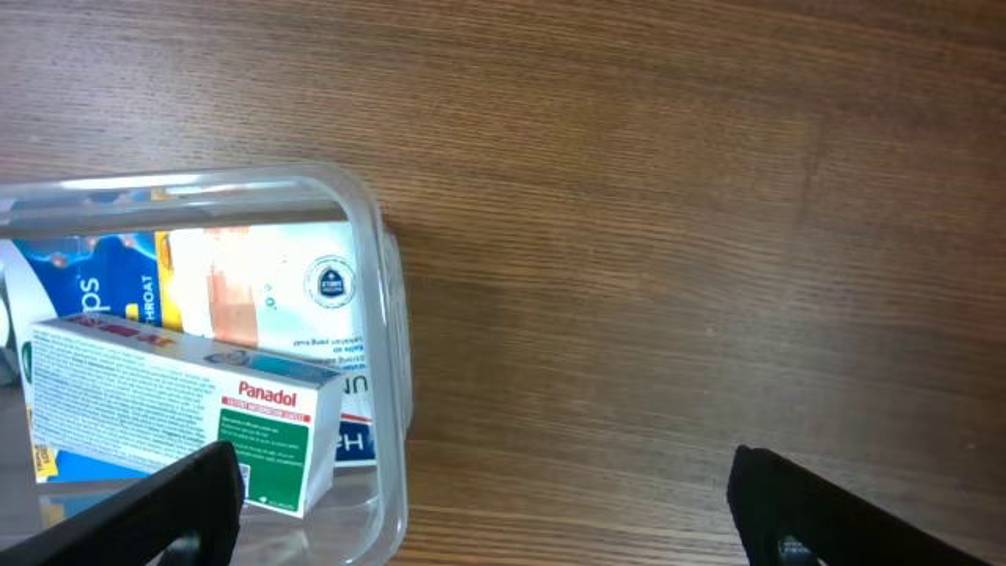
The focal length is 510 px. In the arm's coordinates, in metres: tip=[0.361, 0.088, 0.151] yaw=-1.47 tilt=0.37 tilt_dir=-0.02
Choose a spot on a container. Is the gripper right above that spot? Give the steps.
Container: pixel (351, 532)
Spot straight below the gripper: (484, 329)
Offset right in the image ≈ -0.047 m
Offset up in the image ≈ -0.058 m
Image right, in the arm's axes = (cos(yaw), sin(yaw)) = (cos(-1.47), sin(-1.47)) = (0.101, -0.995)
Image up, in the arm's axes = (-sin(yaw), cos(yaw)) = (0.995, 0.101)
Move = offset right × image right + offset up × image up = -0.047 × (0.101, -0.995) + (-0.058) × (0.995, 0.101) = (-0.062, 0.041) m
New position = tip + move = (0.361, 0.088) + (-0.062, 0.041) = (0.299, 0.129) m
Distance to move = √((-0.062)² + 0.041²) = 0.074 m
Lined up (within 0.02 m)? 0.074 ≥ 0.02, so no
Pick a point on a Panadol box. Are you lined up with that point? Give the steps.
Panadol box: pixel (148, 392)
Spot straight below the gripper: (484, 329)
Offset right in the image ≈ -0.125 m
Offset up in the image ≈ -0.012 m
Image right, in the arm's axes = (cos(yaw), sin(yaw)) = (cos(-1.47), sin(-1.47)) = (0.101, -0.995)
Image up, in the arm's axes = (-sin(yaw), cos(yaw)) = (0.995, 0.101)
Move = offset right × image right + offset up × image up = -0.125 × (0.101, -0.995) + (-0.012) × (0.995, 0.101) = (-0.025, 0.123) m
New position = tip + move = (0.361, 0.088) + (-0.025, 0.123) = (0.336, 0.211) m
Distance to move = √((-0.025)² + 0.123²) = 0.126 m
Lined up (within 0.02 m)? 0.126 ≥ 0.02, so no
